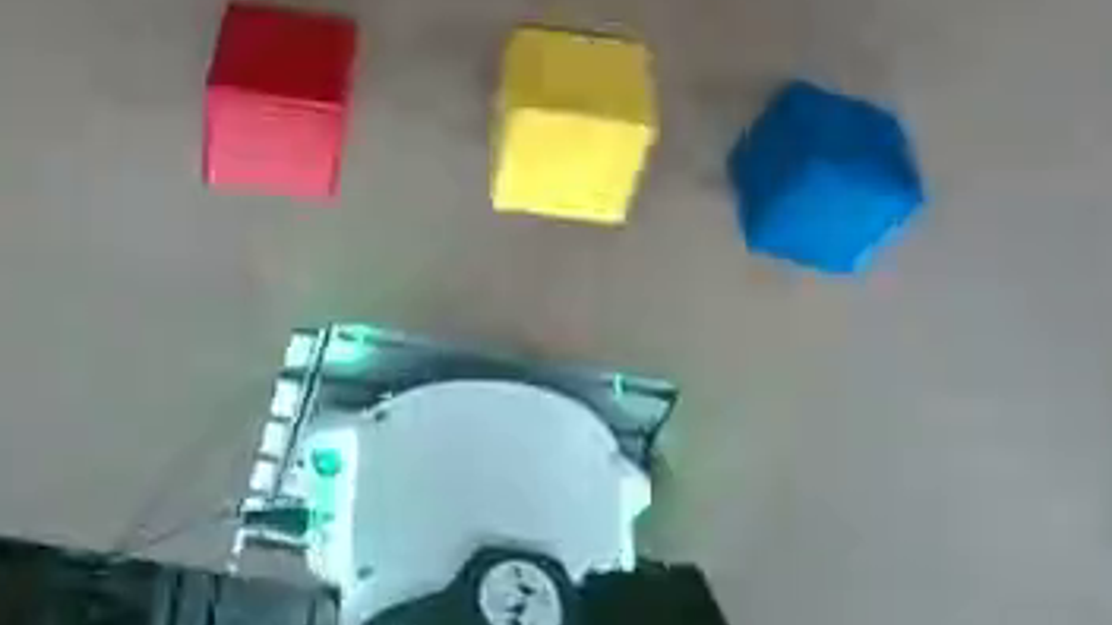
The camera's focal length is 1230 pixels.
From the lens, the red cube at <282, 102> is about 0.413 m away.
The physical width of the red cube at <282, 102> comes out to 0.049 m.
